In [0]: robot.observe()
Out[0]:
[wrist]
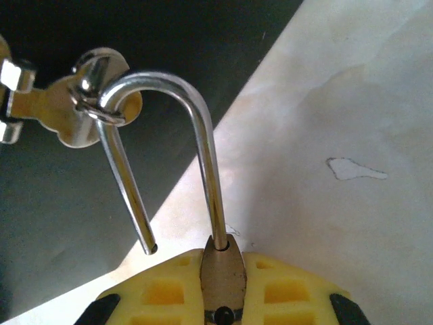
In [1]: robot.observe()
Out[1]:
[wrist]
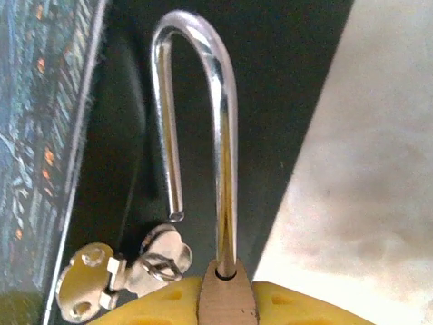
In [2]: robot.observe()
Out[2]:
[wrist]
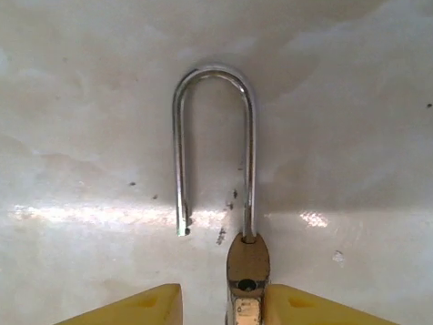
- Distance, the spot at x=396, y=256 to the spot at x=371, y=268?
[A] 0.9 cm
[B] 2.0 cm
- A
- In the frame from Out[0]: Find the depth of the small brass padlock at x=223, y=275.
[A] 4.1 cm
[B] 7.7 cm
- B
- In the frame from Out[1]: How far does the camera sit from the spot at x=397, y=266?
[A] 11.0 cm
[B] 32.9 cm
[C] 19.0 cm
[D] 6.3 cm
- A
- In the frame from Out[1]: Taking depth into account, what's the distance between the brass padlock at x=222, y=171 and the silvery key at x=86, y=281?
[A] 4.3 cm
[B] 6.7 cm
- A
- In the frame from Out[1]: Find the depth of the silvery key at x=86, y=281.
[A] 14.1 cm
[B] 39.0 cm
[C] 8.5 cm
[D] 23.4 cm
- C
